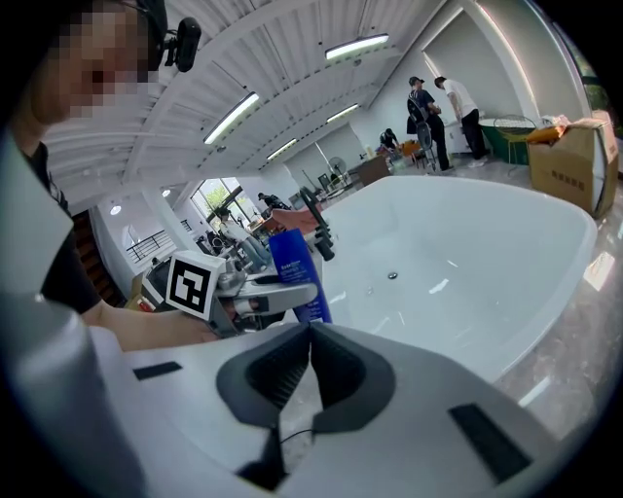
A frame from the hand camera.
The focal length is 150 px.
Operator: The surface at 279,267 from the bottle seen at 297,267, distance?
Robot: ~1.0 in
Operator: The surface at 181,300 from the surface at 419,209, distance?
Robot: ~48.1 in
Operator: The surface at 388,188 from the surface at 382,300, distance?
Robot: ~39.5 in
Operator: The surface at 295,284 from the surface at 191,294, distance?
Robot: ~5.2 in
Operator: Depth reading at the bottle seen at 297,267?
Robot: ~7.9 in
Operator: what depth is the surface at 382,300 at
Robot: ~31.1 in
Operator: Would the surface at 191,294 be farther from the viewpoint than the surface at 388,188? (Y/N)
Robot: N
Operator: Is the surface at 295,284 in excess of 5 in from the lens? (Y/N)
Robot: Y
